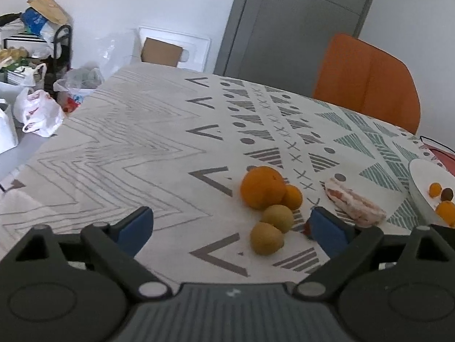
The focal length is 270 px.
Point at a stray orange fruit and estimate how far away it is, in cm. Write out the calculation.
Position in the image: (262, 187)
Opposite edges: (241, 195), (283, 179)
Apparent span = √((283 − 241)² + (195 − 179)²) = 45 px
Real span ≈ 4.2 cm
Distance from the camera = focal length × real span / apparent span = 270 × 4.2 / 45 = 25.2 cm
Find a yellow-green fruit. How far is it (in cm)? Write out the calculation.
Position in the image: (266, 238)
Opposite edges: (254, 252), (275, 228)
Apparent span = √((275 − 254)² + (252 − 228)²) = 32 px
Real span ≈ 2.6 cm
Distance from the camera = focal length × real span / apparent span = 270 × 2.6 / 32 = 21.9 cm
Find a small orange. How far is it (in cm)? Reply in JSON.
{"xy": [446, 209], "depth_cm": 29.3}
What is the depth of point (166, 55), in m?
1.581
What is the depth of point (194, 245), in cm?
20.0
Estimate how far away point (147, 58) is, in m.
1.570
